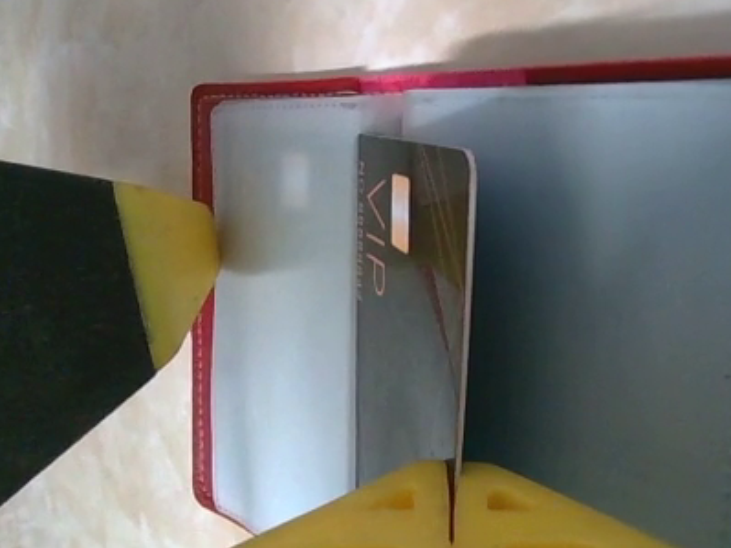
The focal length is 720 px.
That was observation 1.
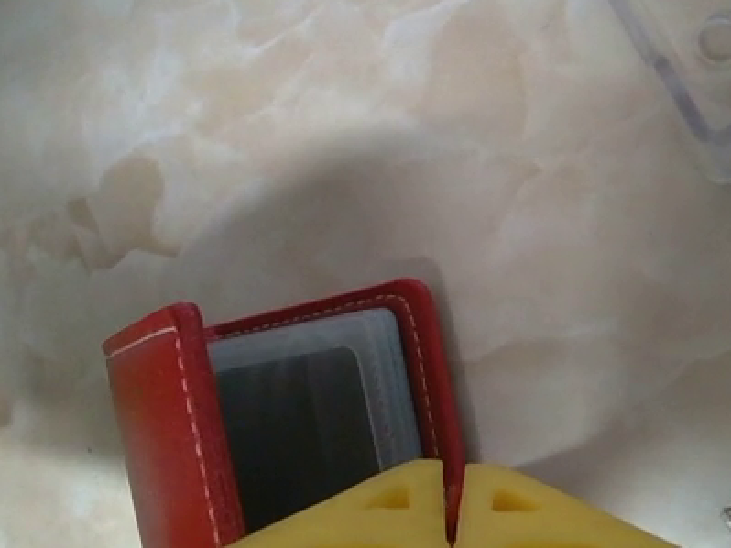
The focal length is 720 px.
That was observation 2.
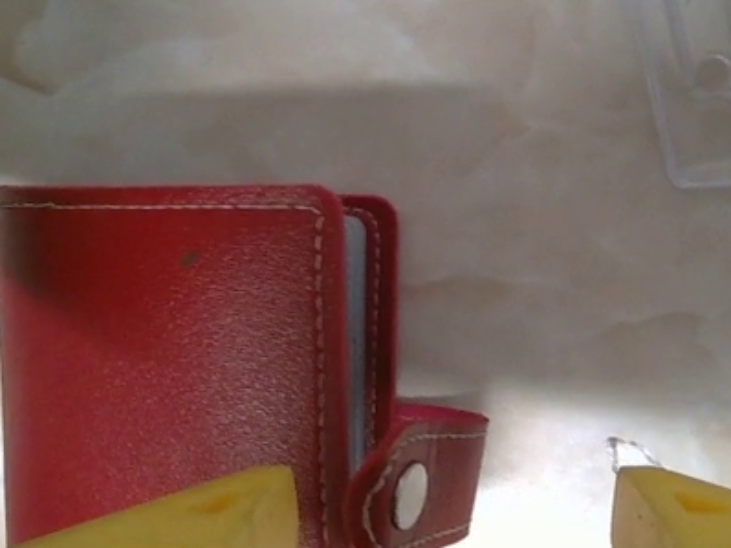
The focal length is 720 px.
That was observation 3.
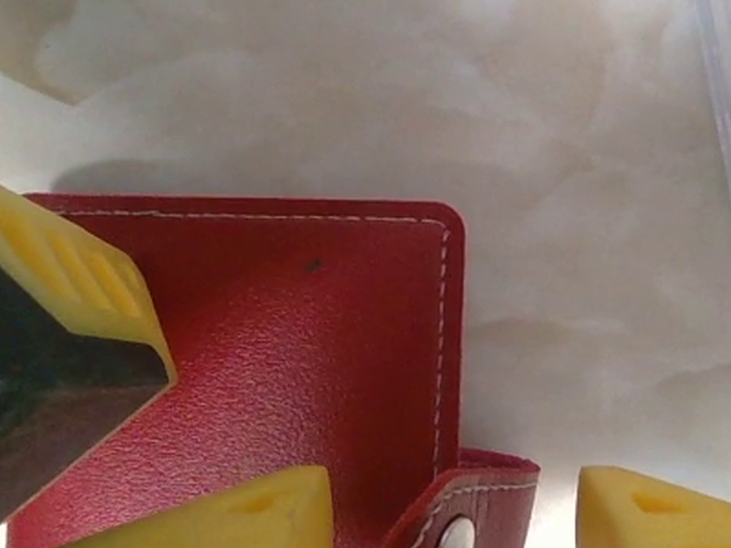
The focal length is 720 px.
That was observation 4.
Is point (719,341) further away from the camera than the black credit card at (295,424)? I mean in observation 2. No.
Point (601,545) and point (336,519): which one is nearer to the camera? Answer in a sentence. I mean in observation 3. Point (336,519) sits closer.
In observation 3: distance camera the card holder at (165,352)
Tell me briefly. Estimated at 11.9 centimetres.
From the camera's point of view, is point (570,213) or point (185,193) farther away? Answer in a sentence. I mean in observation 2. Point (185,193) is the farther one.
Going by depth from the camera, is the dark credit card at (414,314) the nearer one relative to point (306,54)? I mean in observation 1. Yes.
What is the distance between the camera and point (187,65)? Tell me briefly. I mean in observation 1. 18.5 centimetres.
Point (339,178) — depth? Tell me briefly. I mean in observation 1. Close to 13.0 centimetres.
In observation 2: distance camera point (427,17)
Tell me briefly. Close to 13.3 centimetres.
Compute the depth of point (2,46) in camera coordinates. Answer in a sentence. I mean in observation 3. The depth is 15.0 centimetres.
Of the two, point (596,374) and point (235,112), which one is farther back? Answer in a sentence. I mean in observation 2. Point (235,112) is deeper.
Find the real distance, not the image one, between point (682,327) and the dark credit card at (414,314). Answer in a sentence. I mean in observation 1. My estimate is 3.8 centimetres.
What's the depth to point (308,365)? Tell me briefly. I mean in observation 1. Estimated at 14.5 centimetres.
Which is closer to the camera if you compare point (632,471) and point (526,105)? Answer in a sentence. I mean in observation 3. Point (632,471) is closer.
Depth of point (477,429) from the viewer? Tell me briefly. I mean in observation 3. About 12.9 centimetres.
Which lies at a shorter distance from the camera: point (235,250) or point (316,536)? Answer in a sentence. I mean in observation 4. I'd say point (316,536).
